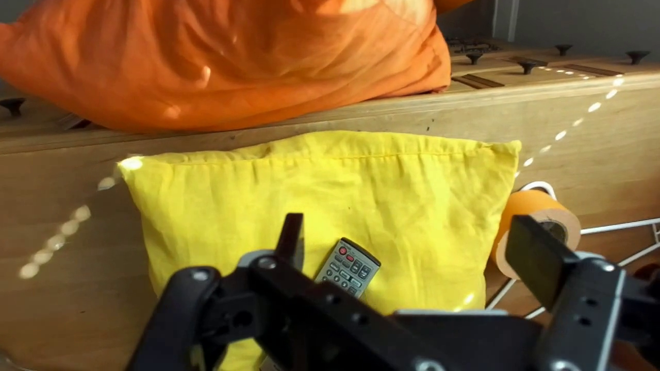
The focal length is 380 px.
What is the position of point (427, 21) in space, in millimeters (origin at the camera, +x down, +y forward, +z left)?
(-174, 398, -99)

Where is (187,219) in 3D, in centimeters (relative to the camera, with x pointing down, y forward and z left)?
(3.1, 35.3, 13.5)

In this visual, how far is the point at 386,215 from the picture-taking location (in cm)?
43.5

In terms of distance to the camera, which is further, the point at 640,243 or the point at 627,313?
the point at 640,243

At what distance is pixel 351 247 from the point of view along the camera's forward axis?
0.401 meters

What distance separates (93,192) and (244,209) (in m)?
0.201

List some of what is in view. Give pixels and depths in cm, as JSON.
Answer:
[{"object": "remote", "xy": [347, 268], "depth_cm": 40.2}]

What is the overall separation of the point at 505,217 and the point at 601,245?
0.234 meters

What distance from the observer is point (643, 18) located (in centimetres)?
68.6

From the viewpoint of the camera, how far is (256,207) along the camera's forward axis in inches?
14.91

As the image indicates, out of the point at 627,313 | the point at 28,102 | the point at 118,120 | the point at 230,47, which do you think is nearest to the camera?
the point at 627,313

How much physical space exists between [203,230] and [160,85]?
0.135 m

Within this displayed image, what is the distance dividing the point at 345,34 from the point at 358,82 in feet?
0.411

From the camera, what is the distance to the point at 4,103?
1.613 ft

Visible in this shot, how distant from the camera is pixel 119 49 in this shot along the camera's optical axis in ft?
1.012

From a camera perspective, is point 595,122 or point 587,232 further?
point 587,232

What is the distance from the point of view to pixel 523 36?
1045 mm

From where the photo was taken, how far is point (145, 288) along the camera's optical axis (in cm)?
50.3
